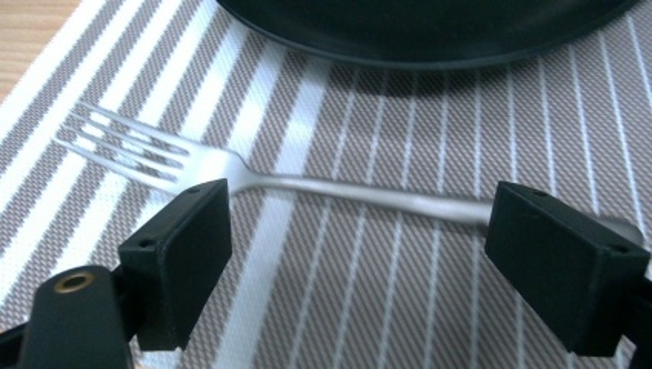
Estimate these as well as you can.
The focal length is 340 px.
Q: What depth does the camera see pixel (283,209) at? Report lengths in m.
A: 0.120
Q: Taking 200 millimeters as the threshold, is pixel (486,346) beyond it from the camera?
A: No.
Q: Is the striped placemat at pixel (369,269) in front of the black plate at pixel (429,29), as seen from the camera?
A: Yes.
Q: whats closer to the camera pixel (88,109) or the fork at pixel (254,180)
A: fork at pixel (254,180)
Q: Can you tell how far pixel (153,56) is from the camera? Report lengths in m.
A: 0.163
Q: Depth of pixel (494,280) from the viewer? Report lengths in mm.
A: 103
